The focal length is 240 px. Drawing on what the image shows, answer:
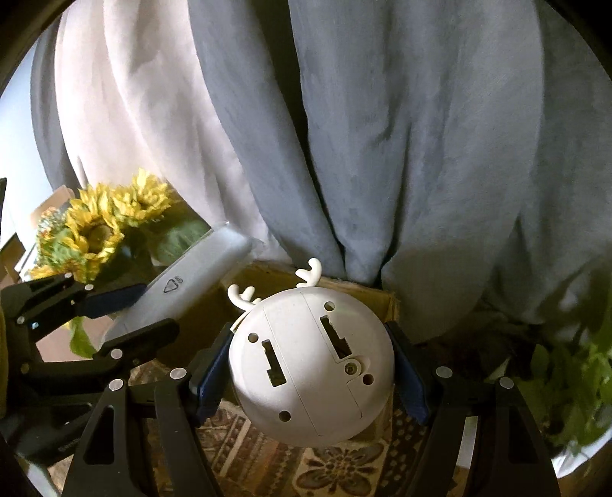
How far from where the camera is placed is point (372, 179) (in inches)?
7.33

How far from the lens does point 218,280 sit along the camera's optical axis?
5.92 inches

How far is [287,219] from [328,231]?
43mm

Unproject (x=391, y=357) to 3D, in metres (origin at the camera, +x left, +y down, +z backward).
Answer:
(-0.033, 0.039, -0.087)

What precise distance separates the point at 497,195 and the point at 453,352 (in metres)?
0.271

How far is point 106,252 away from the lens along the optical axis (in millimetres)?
188

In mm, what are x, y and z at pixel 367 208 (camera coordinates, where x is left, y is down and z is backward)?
(-52, -49, -207)

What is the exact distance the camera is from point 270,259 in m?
0.369

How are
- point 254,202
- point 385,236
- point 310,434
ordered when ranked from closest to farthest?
point 310,434, point 385,236, point 254,202

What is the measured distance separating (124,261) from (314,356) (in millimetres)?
300

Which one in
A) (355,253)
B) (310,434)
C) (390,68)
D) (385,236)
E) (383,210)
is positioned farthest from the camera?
(355,253)

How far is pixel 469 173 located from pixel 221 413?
1.218 ft

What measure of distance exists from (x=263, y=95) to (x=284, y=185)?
3.18 inches

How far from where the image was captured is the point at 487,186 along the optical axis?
106 millimetres

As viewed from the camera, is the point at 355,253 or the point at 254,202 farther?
the point at 254,202

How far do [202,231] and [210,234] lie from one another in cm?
14.4

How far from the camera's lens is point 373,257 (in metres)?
0.250

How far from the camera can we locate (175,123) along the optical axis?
22.2 centimetres

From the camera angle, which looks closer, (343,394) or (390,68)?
(343,394)

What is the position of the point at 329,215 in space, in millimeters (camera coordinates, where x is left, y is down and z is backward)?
(-20, -48, -235)

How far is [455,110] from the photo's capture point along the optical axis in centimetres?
9.4

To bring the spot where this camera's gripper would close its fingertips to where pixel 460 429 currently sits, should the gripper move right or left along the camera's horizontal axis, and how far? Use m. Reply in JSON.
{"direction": "right", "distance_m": 0.041}

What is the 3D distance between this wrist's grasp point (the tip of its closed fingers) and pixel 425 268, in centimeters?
11.2

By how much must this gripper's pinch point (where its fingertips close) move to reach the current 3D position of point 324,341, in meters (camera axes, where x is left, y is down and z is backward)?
(-0.005, -0.006, 0.043)

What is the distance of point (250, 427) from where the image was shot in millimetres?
249

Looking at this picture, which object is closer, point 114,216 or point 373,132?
point 373,132

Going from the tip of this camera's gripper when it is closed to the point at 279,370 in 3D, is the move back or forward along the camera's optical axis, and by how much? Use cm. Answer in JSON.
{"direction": "back", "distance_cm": 4.7}
